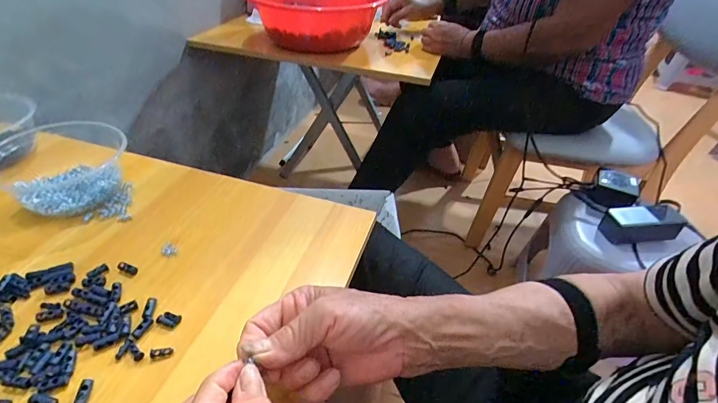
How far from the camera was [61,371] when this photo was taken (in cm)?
28.2

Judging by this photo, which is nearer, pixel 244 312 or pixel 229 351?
pixel 229 351

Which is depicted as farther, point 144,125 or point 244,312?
point 144,125

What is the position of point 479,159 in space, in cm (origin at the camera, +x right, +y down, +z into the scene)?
(43.7, -15.2, 138.1)

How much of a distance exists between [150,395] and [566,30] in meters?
0.827

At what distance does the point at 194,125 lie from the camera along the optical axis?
1036 millimetres

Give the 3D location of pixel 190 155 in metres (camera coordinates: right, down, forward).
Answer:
(-0.462, -0.127, 1.027)

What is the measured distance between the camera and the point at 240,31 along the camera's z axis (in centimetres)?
100.4

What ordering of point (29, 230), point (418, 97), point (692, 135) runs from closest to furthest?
1. point (29, 230)
2. point (692, 135)
3. point (418, 97)

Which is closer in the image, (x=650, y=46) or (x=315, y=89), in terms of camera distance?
(x=650, y=46)

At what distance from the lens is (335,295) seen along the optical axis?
0.864 ft

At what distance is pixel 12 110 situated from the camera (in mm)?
528

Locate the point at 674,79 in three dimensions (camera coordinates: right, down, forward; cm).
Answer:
(171.7, -66.4, 207.9)

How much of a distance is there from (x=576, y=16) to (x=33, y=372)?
2.867 ft

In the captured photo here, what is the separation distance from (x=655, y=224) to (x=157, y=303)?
82.0 cm

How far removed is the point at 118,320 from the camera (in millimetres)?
318

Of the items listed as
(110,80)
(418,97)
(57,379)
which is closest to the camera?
(57,379)

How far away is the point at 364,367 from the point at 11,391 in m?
0.258

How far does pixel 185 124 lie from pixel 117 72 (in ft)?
0.795

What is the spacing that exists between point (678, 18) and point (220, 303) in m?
1.009

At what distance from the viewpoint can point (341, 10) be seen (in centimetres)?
76.7

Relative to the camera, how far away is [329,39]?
857mm

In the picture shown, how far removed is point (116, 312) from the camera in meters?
0.323
